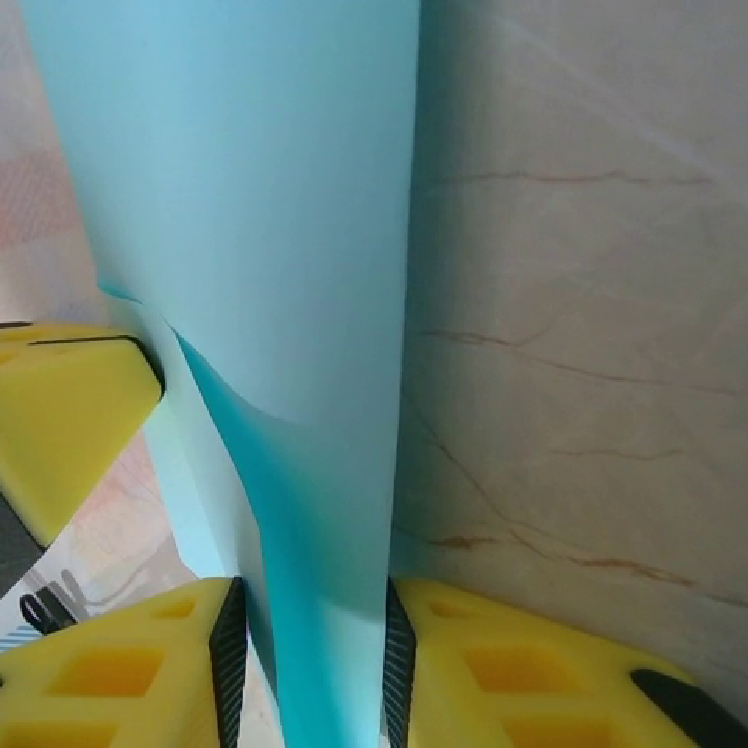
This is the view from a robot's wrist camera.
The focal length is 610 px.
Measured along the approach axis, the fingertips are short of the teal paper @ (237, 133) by 1.7 cm.
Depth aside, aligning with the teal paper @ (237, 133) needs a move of 1.0 cm to the left and 6.6 cm up.
